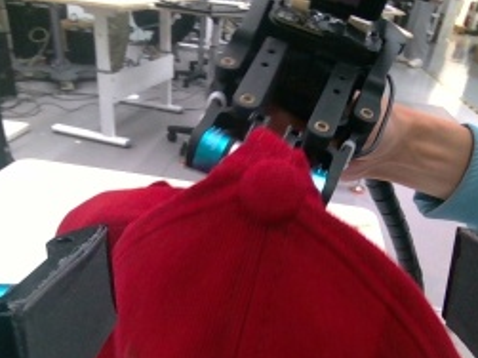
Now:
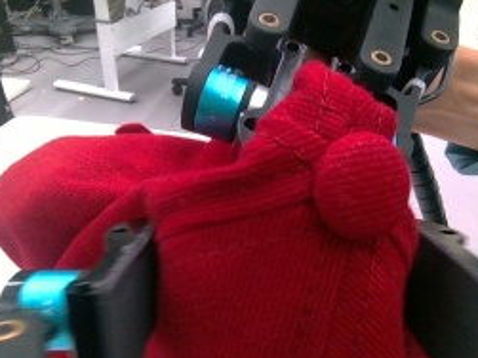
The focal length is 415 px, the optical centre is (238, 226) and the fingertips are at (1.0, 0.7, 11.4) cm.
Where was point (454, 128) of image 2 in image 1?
[415, 178]
